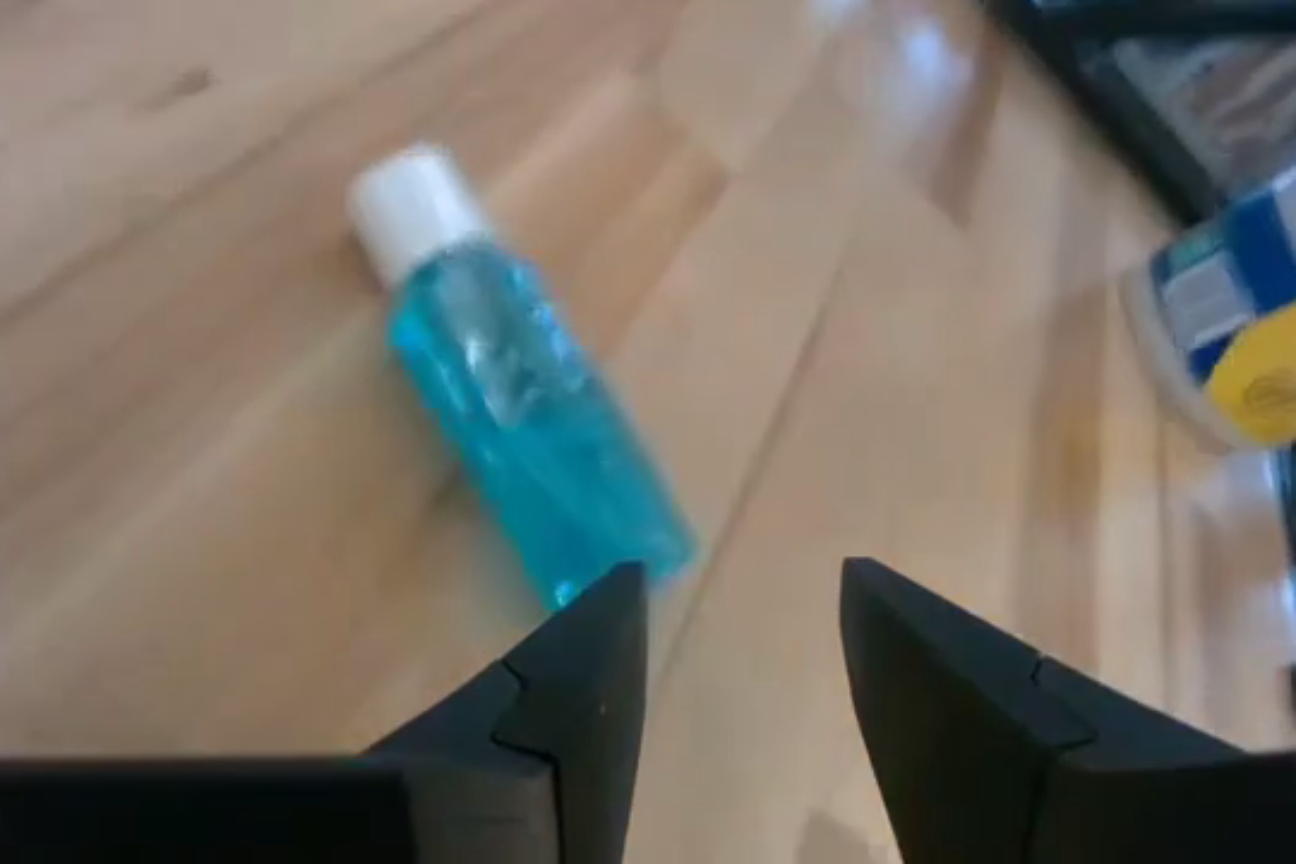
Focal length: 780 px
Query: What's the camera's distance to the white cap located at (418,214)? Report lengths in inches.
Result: 5.4 inches
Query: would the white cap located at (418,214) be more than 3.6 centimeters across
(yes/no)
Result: no
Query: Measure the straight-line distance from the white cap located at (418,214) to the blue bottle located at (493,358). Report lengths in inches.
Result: 1.2 inches
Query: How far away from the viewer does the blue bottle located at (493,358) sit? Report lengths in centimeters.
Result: 13.4 centimeters
